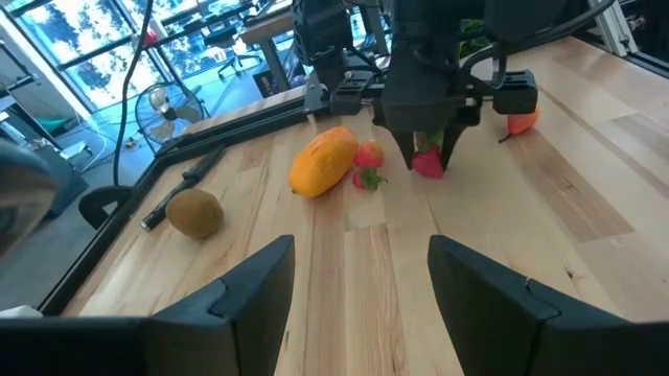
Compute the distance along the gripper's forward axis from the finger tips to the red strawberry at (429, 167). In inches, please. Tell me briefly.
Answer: Roughly 9.6 inches ahead of the tips.
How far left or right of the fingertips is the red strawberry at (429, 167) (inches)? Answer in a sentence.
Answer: It comes to 3.4 inches to the right.
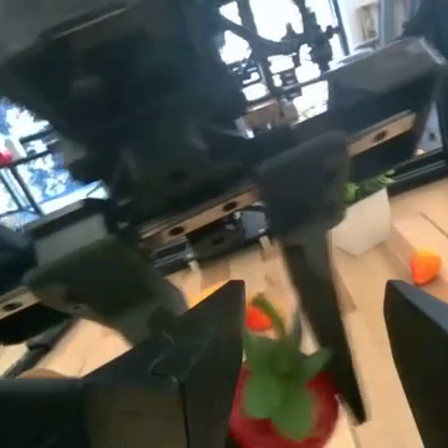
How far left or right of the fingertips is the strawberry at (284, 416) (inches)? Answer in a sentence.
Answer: It comes to 0.4 inches to the left.
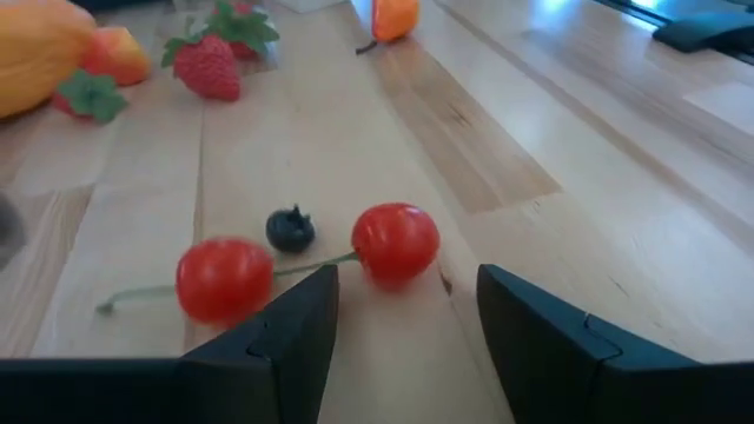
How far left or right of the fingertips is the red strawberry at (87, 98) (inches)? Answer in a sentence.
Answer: It comes to 6.3 inches to the left.
